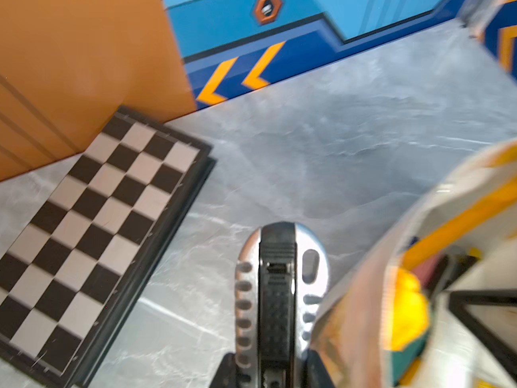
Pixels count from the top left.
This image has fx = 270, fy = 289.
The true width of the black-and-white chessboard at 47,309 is 161 mm.
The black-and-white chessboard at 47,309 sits 301 mm from the camera.
